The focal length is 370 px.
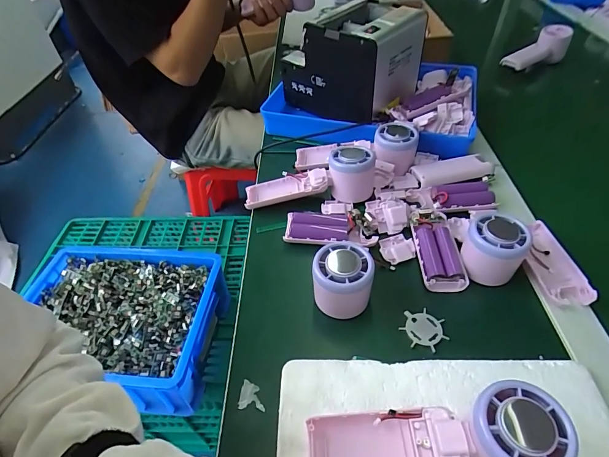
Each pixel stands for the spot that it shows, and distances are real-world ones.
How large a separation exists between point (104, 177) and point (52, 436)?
1.81 meters

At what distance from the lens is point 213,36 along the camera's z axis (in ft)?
2.47

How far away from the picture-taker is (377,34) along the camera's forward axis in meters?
0.45

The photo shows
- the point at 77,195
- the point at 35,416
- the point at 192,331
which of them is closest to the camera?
the point at 35,416

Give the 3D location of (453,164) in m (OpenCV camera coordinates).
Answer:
(0.195, -0.084, 0.477)

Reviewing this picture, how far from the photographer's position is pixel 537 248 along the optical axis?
1.283 ft

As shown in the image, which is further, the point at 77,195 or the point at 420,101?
the point at 77,195

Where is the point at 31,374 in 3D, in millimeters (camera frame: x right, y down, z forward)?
(-211, 112, 281)

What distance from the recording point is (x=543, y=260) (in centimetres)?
38.4

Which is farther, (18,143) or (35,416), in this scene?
(18,143)

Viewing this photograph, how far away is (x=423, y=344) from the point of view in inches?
12.98

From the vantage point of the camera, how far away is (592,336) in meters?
0.33

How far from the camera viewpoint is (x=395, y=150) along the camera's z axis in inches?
18.20

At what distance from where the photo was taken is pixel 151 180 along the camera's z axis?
159.4 cm

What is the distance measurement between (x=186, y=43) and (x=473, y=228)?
0.75 m

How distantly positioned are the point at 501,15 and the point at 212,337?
1328 millimetres

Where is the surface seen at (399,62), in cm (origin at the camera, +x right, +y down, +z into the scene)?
(13.2, -22.8, 50.4)

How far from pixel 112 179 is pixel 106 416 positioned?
1747mm

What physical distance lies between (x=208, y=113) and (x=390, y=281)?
645 millimetres

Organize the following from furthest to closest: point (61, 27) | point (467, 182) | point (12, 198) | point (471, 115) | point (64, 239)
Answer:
point (61, 27) > point (12, 198) > point (64, 239) > point (471, 115) > point (467, 182)

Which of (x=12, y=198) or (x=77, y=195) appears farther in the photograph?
(x=77, y=195)

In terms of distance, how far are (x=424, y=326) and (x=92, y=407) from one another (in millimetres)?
278

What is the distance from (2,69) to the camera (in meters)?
1.54
